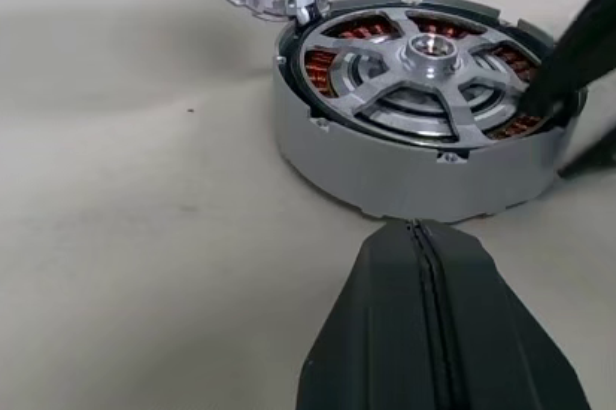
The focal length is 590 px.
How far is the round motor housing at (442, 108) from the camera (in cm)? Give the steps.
Actual span ≈ 8.4 cm
Opposite edges: (274, 97), (576, 118)
Apparent span = √((576 - 274)² + (118 - 97)²) = 303 px
Distance from the camera = focal length · actual span / apparent span = 590 · 8.4 / 303 = 16.4 cm
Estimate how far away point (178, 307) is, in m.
0.135
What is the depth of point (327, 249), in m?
0.154
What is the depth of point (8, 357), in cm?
12.2
